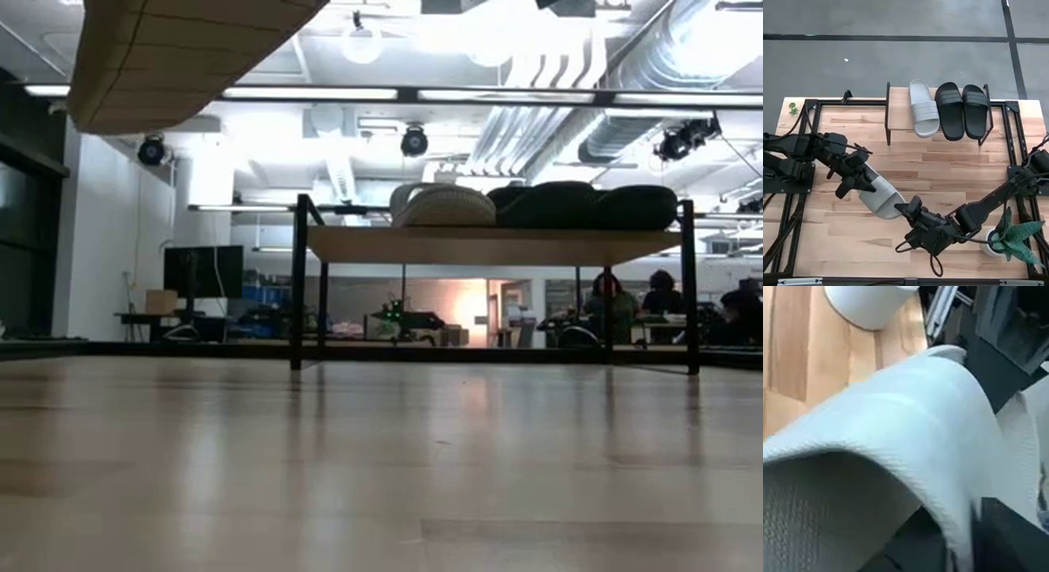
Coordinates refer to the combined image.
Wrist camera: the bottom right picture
(1) What's the range from the camera to the spot at (777, 540)? [centimeters] Round it. Reply in plain English.
Solution: Roughly 13cm from the viewpoint.
(2) how far between the spot at (994, 550) and the spot at (837, 436)
[centimeters] Round it. Reply in plain English.
Solution: Straight line: 4cm.
(3) Between the spot at (806, 409) and the spot at (962, 535), what's the distance? [centimeters] Round it. Reply in plain English.
Solution: Looks like 36cm.
(4) camera to the spot at (962, 535) distance pls
[centimeters] Round it. Reply in plain English.
Solution: It's about 9cm away.
(5) Check: the spot at (806, 409) nearer than 23cm to camera? Answer yes or no.
Solution: No
(6) Can you tell me which is farther away, the spot at (994, 550) or the spot at (794, 333)? Reply in plain English.
Solution: The spot at (794, 333) is further.
(7) Compute the depth of the spot at (1001, 560) in camera coordinates. [centimeters] Round it. Reply in plain English.
Solution: About 8cm.
(8) How far into the scene is the spot at (837, 436), counting from the camera? [centimeters] Round it. Reply in plain English.
Solution: Roughly 10cm from the viewpoint.
